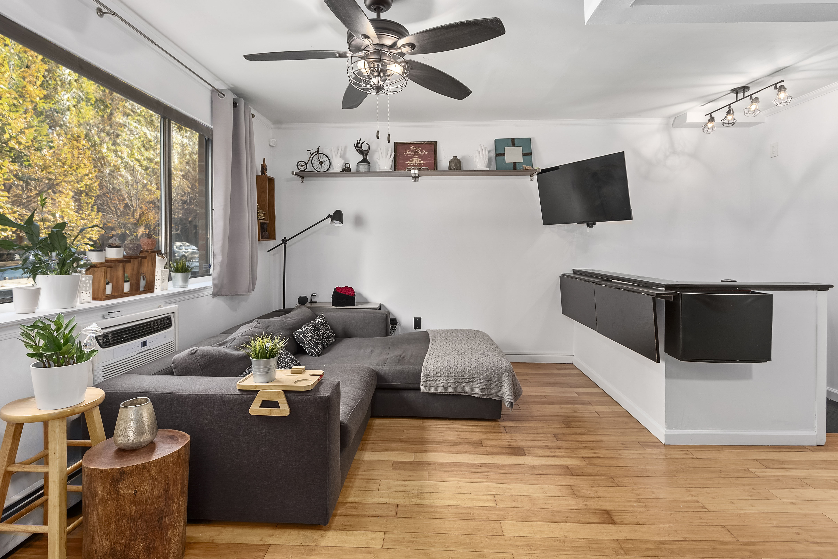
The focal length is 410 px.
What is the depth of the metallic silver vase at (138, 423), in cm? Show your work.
Edge pixels: (135, 397), (135, 449)
Real size ≈ 18.5 cm
Size in pixels = 449 - 397 = 52 px
Depth = focal length · real size / size in pixels = 410 · 18.5 / 52 = 145.9 cm
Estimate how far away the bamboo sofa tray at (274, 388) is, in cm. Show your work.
Edge pixels: (236, 386), (323, 373)
Real size ≈ 35.8 cm
Size in pixels = √((323 - 236)² + (386 - 373)²) = 88 px
Depth = focal length · real size / size in pixels = 410 · 35.8 / 88 = 166.8 cm
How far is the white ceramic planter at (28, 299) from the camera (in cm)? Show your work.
Edge pixels: (12, 297), (39, 297)
Real size ≈ 11.0 cm
Size in pixels = 39 - 12 = 27 px
Depth = focal length · real size / size in pixels = 410 · 11.0 / 27 = 167.0 cm
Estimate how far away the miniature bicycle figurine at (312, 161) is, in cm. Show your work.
Edge pixels: (295, 164), (330, 163)
Real size ≈ 36.9 cm
Size in pixels = √((330 - 295)² + (164 - 163)²) = 35 px
Depth = focal length · real size / size in pixels = 410 · 36.9 / 35 = 432.3 cm
